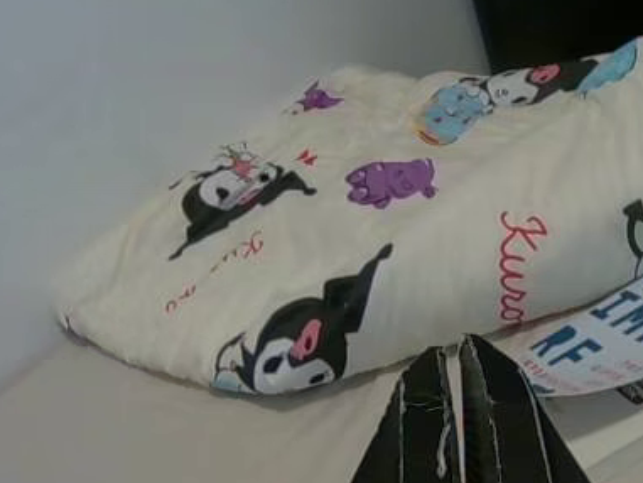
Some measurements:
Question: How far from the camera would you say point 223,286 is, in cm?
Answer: Approximately 80.0 cm.

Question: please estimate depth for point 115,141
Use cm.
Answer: It's roughly 97.3 cm from the lens.

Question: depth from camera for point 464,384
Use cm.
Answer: About 9.6 cm.

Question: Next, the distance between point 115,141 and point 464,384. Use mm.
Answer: Close to 939 mm.

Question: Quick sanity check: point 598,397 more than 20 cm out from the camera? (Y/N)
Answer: Y

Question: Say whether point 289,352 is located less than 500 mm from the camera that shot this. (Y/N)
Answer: N

